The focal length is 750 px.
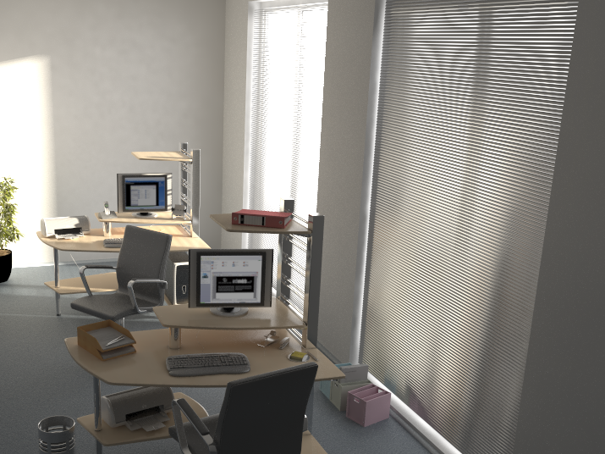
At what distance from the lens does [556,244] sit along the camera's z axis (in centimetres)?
379

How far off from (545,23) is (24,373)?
4.37 m

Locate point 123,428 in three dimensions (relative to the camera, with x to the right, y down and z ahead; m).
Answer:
(-1.07, 1.20, 4.38)

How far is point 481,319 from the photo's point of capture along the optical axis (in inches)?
176

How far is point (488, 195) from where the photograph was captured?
14.4 ft

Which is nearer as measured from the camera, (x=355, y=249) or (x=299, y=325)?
(x=299, y=325)

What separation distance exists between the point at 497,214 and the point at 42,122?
18.2ft

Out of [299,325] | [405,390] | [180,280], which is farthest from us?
[180,280]

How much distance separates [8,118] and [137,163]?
1484mm

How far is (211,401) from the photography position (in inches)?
212

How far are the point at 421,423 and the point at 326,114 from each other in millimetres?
2570

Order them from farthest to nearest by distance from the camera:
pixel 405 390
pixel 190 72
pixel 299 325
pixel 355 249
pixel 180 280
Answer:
pixel 190 72, pixel 180 280, pixel 355 249, pixel 405 390, pixel 299 325

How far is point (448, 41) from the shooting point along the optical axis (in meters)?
4.69

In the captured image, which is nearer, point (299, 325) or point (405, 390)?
point (299, 325)

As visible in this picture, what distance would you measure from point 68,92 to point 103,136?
1.99 ft

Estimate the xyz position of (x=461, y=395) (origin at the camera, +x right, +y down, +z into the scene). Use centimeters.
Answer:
(99, 105, 470)

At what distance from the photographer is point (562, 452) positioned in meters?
3.79

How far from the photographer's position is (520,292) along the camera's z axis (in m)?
4.16

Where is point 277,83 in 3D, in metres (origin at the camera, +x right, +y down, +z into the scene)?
(-0.25, -1.40, 7.40)

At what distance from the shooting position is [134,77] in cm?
837

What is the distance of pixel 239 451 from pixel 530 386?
1582 mm

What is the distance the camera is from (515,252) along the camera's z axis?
165 inches

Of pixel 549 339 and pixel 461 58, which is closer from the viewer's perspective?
pixel 549 339
